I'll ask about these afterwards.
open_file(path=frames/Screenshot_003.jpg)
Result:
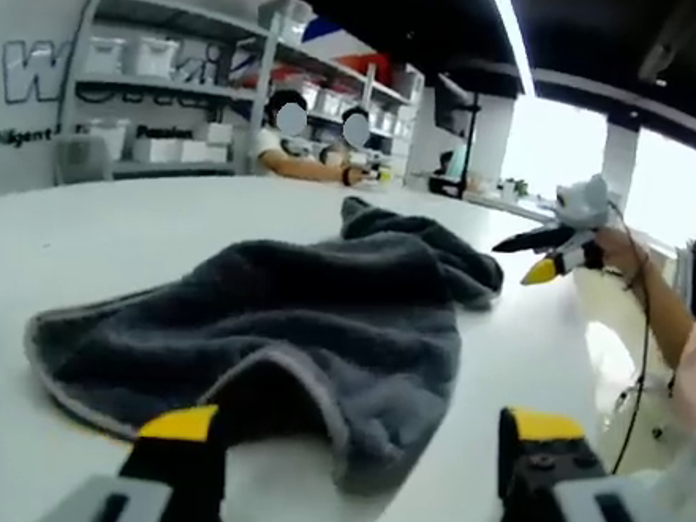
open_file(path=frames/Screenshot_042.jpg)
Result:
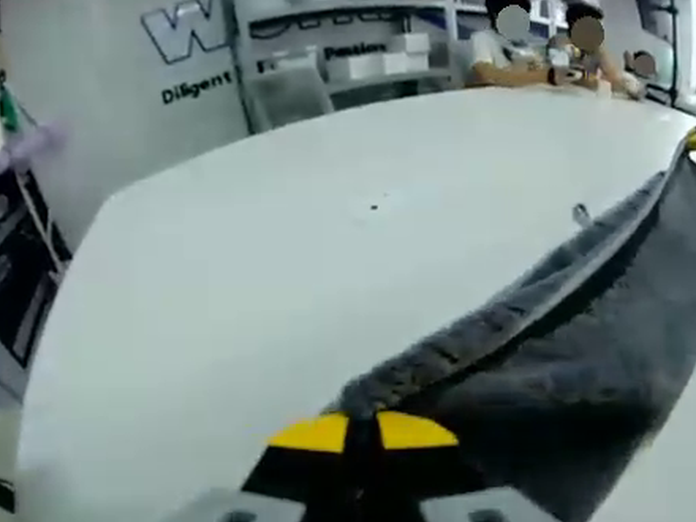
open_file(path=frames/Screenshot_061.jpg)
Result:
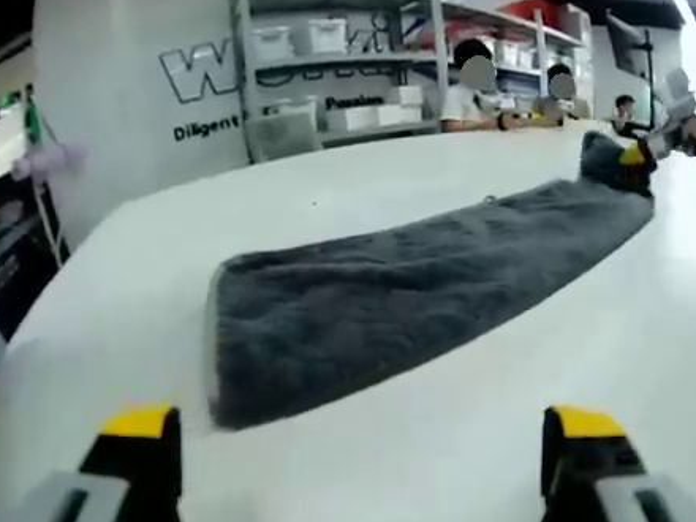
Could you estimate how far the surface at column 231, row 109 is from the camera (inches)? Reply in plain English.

Maybe 89.8 in.

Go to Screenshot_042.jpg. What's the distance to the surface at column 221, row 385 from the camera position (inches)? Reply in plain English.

That's 8.7 in.

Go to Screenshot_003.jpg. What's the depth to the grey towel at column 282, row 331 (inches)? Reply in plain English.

Somewhere near 9.4 in.

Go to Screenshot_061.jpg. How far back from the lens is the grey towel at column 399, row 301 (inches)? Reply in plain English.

9.1 in from the camera.

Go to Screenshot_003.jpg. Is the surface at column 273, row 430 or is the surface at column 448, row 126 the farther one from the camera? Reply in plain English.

The surface at column 448, row 126 is further away.

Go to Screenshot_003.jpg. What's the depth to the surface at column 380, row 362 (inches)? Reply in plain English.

Looks like 9.0 in.

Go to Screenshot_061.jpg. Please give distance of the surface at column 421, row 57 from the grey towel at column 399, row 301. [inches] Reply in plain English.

Estimated: 98.5 in.

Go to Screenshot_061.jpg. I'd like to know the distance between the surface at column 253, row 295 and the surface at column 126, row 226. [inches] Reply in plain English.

Close to 21.5 in.

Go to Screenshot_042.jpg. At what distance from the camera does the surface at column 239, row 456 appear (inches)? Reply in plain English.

That's 6.9 in.

